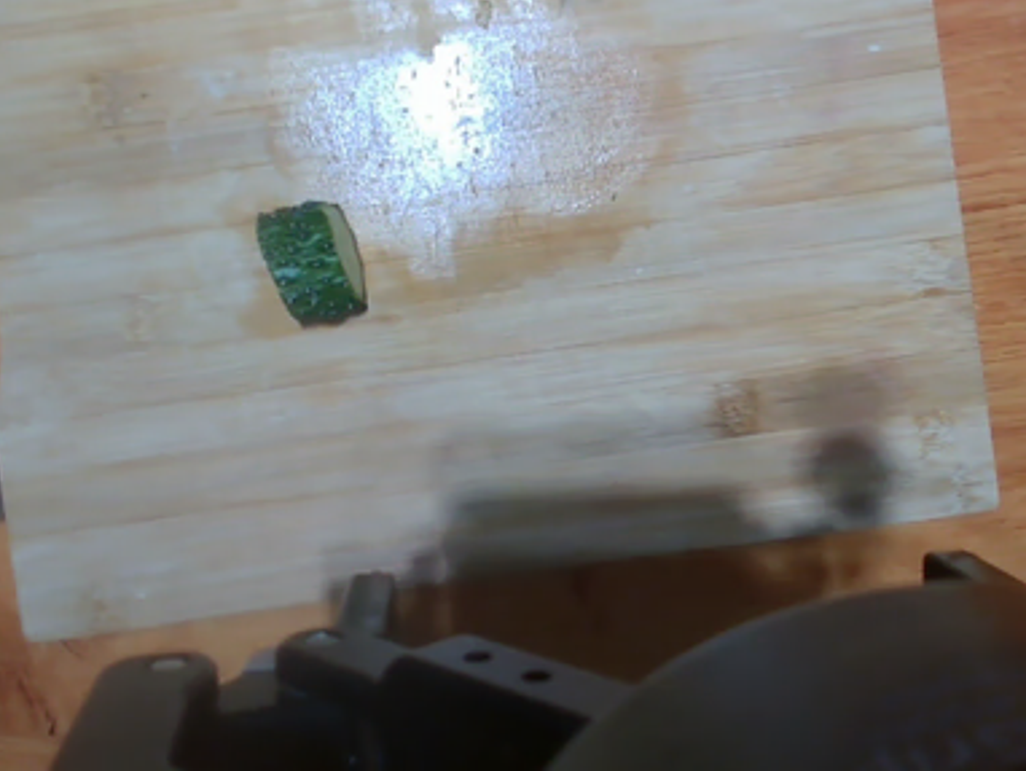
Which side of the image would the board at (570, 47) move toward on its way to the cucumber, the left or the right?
left
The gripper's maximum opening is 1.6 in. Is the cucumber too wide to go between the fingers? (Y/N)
N
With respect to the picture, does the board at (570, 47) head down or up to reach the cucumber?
down
